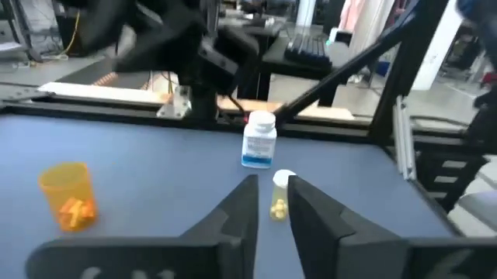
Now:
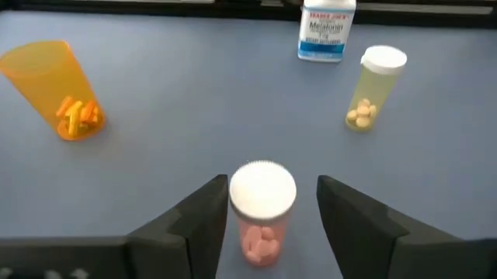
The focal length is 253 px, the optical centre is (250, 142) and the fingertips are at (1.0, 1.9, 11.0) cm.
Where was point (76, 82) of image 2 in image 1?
[83, 189]
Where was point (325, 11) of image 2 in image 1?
[257, 139]
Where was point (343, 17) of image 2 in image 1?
[269, 143]
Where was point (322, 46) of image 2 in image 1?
[257, 159]
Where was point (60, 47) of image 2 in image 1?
[80, 168]
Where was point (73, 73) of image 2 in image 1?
[83, 183]
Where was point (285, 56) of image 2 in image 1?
[232, 162]
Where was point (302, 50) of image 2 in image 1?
[244, 160]
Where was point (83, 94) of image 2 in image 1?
[86, 196]
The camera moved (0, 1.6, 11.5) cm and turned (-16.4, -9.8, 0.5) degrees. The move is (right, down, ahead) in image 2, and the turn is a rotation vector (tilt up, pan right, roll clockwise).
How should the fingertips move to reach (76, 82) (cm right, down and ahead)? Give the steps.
In image 1: (83, 189)
Lens distortion: small
Corrected for the turn = (83, 189) rotated by (16.4, 9.8, -0.5) degrees = (141, 116)
Shift in x = 141 − 76 = 65 px
Pixels from centre = 141 − 250 = -109 px
Depth = (focal length × move right − pixels from centre × move ahead) / shift = (253 × 0 − (-109) × 11.5) / 65 = (0 − (-1253.5)) / 65 = 1253.5 / 65 = 19.3 cm
Right of the camera ≈ -13.5 cm
Down from the camera ≈ -4.6 cm
Offset = (right, down, depth) − fingertips = (-13.5, -4.6, 19.3) − (1.0, 1.9, 11.0) = (-14.5, -6.5, 8.3) cm
Would closing now pinch that exact spot? no
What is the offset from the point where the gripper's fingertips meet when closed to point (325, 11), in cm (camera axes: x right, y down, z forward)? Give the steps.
In image 1: (257, 139)
Lens distortion: small
Corrected for the turn = (257, 139) rotated by (16.4, 9.8, -0.5) degrees = (302, 63)
Shift in y = 63 − 11 = 52 px
Pixels from centre = 63 − 142 = -79 px
Depth = (focal length × move down − pixels from centre × move ahead) / shift = (253 × 1.6 − (-79) × 11.5) / 52 = (404.8 − (-908.5)) / 52 = 1313.3 / 52 = 25.3 cm
Right of the camera ≈ 7.6 cm
Down from the camera ≈ -13.3 cm
Offset = (right, down, depth) − fingertips = (7.6, -13.3, 25.3) − (1.0, 1.9, 11.0) = (6.6, -15.2, 14.3) cm
Would closing now pinch that exact spot? no
